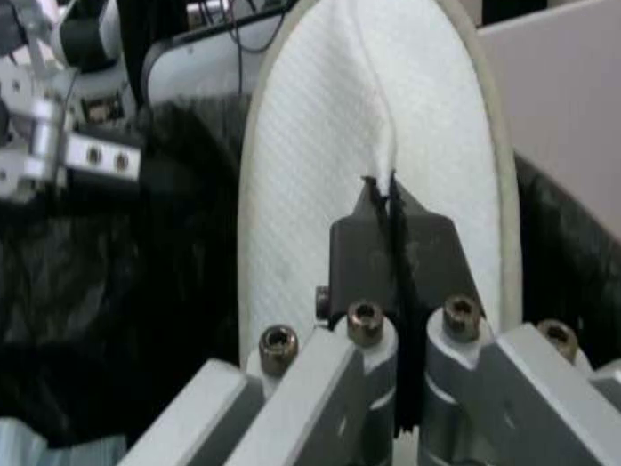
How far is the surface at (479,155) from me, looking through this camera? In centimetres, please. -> approx. 16.4 cm
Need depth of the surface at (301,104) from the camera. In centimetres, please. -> approx. 18.3 cm
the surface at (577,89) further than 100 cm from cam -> no
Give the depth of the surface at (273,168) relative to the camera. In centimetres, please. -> approx. 18.6 cm
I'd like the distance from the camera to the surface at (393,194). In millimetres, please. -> approx. 123 mm
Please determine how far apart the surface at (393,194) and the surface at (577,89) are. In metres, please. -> approx. 0.715 m
